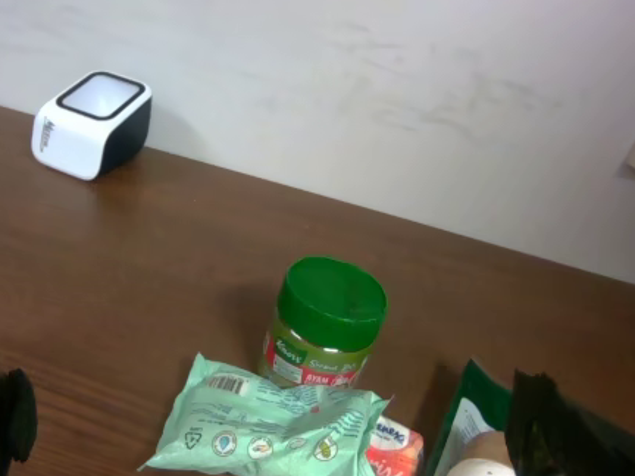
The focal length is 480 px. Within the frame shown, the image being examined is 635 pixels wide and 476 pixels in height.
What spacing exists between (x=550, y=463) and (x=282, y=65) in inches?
21.24

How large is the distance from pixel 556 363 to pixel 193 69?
49.7 cm

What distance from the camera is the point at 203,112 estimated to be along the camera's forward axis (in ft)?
1.95

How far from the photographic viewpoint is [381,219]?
62.2cm

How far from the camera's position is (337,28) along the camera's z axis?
0.54 meters

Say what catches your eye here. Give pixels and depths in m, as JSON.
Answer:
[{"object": "green-lidded jar", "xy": [328, 319], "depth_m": 0.274}, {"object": "mint-green packet", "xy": [269, 422], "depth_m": 0.260}, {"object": "white barcode scanner", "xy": [90, 122], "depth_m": 0.474}, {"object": "small orange pack", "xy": [394, 459], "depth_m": 0.280}]

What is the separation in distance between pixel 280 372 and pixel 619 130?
19.60 inches

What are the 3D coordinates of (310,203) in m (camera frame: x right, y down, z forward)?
(-0.010, -0.044, 0.603)

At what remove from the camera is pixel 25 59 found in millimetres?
573

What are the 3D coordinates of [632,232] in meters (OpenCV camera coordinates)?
(0.382, -0.007, 0.632)

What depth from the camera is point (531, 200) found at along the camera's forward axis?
62.1cm

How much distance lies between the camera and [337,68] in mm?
560

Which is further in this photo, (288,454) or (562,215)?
(562,215)

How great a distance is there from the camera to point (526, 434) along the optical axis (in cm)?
9.3

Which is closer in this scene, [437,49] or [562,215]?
[437,49]

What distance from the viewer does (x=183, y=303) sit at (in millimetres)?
372

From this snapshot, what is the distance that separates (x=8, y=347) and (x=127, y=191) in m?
0.24

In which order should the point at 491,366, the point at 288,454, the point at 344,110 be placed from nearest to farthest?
the point at 288,454
the point at 491,366
the point at 344,110
